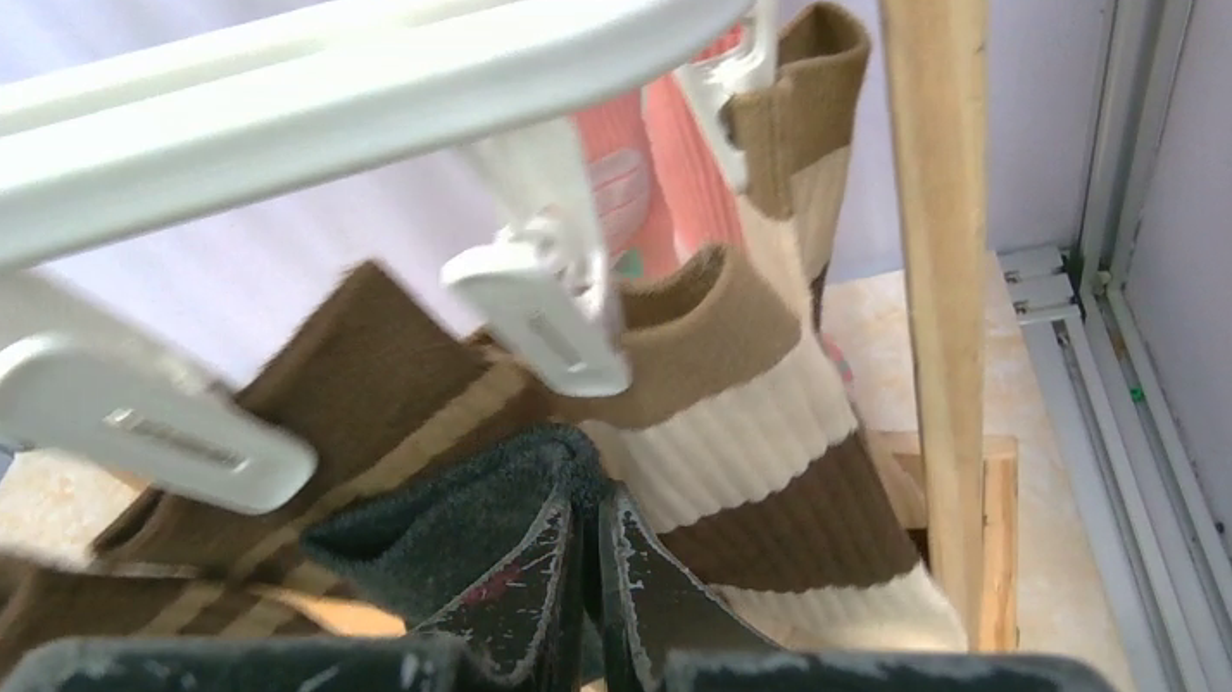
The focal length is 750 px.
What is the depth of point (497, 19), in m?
0.089
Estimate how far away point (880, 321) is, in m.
0.557
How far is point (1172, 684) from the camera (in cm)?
39.4
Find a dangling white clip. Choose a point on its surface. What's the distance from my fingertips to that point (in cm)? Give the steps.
Where the fingertips would meet: at (596, 496), depth ≈ 14.9 cm
Dangling white clip: at (532, 280), depth ≈ 11.1 cm
Forward = object depth − fingertip depth = 11.1 − 14.9 = -3.8 cm
Right of the fingertips ≈ -0.9 cm
Down from the fingertips ≈ -3.7 cm
Straight-line distance = √(forward² + right² + down²) = √((-3.8)² + (-0.9)² + (-3.7)²) = 5.4 cm
